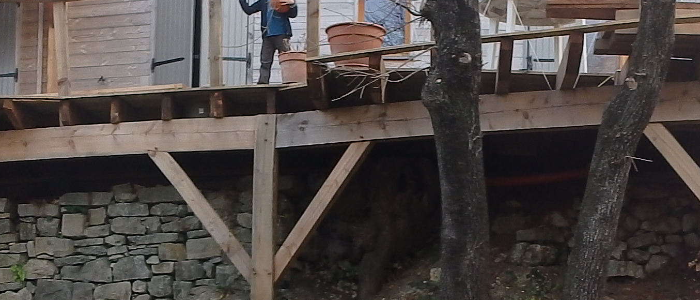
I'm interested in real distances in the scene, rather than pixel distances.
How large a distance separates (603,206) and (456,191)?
847 mm

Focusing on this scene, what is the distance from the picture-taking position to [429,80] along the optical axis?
316 inches

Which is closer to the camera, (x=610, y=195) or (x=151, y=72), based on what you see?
(x=610, y=195)

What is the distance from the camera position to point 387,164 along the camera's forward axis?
37.9ft

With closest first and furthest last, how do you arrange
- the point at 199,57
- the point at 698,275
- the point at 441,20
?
the point at 441,20 → the point at 698,275 → the point at 199,57

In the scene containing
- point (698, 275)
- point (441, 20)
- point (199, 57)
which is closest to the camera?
point (441, 20)

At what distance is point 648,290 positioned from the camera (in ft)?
34.2

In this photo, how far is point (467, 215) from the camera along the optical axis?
805 cm

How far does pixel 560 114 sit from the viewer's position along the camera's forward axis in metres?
9.70

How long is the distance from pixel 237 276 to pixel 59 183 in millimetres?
2272

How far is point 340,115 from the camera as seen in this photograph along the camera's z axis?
1046 centimetres

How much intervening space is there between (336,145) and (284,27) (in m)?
1.12

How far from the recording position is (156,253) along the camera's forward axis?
1154cm

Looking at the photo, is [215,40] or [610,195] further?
[215,40]

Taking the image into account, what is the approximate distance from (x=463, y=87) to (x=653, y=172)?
12.0ft

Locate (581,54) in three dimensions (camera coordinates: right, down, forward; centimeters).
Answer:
(153, -63, 921)

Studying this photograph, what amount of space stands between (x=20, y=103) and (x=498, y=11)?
394cm

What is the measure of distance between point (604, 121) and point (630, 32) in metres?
1.10

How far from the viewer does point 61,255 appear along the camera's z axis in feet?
38.4

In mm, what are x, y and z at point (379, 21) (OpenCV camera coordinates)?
(264, -1125, 12304)

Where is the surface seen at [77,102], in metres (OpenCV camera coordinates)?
(-2.19, -0.39, 11.35)

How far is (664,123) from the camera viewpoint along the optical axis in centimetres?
936

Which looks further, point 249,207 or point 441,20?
point 249,207
